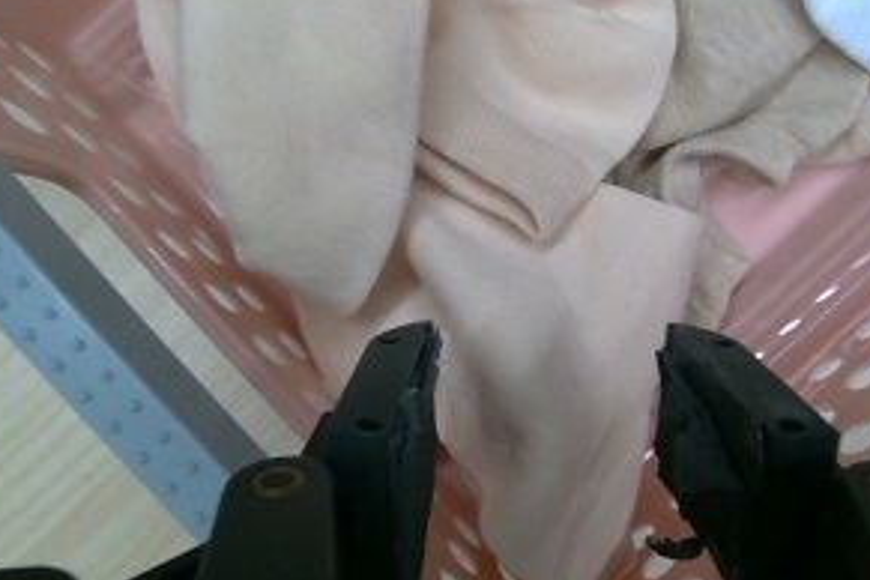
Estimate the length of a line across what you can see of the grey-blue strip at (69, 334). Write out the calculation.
Actual size ≈ 1.5 cm
Edges: (36, 365), (116, 292)
Apparent size = √((116 − 36)² + (365 − 292)²) = 108 px
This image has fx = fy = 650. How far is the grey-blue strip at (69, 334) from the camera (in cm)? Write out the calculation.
Depth = focal length × actual size / apparent size = 650 × 1.5 / 108 = 9.0 cm
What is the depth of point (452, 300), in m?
0.125
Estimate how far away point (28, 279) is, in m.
0.092
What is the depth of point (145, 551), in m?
0.177
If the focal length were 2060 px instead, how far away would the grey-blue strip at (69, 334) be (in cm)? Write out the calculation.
Depth = focal length × actual size / apparent size = 2060 × 1.5 / 108 = 28.6 cm
